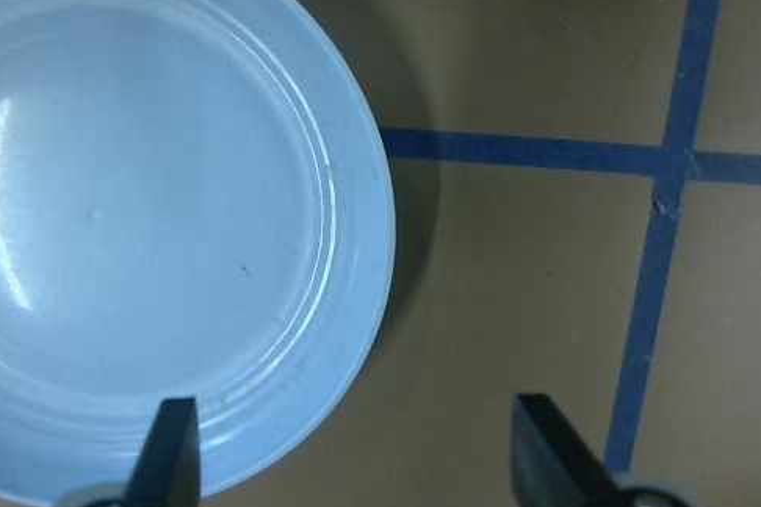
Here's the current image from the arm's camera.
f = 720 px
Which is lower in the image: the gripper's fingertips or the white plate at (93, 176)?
the gripper's fingertips
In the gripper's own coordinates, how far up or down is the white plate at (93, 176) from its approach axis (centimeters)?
up by 4.8 centimeters
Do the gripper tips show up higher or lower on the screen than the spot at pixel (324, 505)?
higher
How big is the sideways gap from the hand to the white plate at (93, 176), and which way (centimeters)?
left by 8.1 centimeters
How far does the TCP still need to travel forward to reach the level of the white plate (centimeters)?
8.6 centimeters
